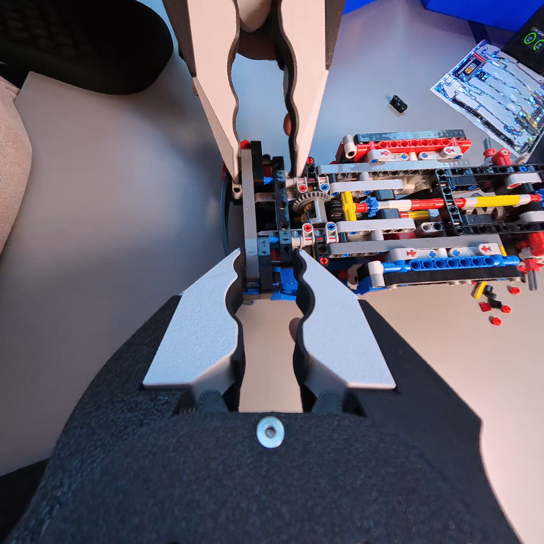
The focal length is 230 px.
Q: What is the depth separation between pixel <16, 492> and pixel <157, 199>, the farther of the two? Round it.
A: 8 cm
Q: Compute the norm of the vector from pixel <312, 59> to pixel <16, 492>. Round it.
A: 29 cm
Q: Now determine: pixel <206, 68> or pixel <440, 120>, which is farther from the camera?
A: Pixel <440, 120>
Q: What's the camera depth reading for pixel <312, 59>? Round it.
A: 13 cm
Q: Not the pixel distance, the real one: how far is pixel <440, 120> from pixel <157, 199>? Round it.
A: 36 cm
